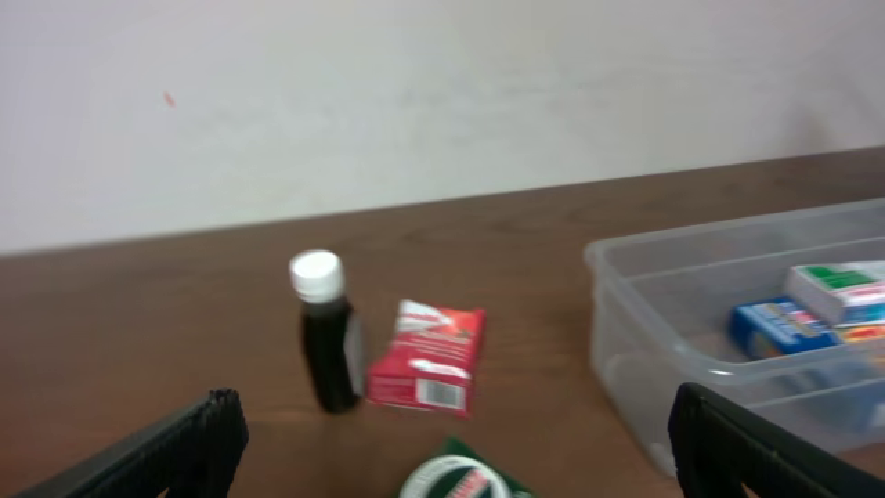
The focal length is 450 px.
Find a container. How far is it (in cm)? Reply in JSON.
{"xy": [681, 274], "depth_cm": 33.4}
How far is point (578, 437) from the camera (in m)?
0.29
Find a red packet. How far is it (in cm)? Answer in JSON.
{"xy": [422, 374], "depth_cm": 30.3}
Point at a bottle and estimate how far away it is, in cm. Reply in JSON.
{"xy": [329, 325], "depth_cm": 28.2}
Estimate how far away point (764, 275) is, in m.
0.35
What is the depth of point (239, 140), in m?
0.54
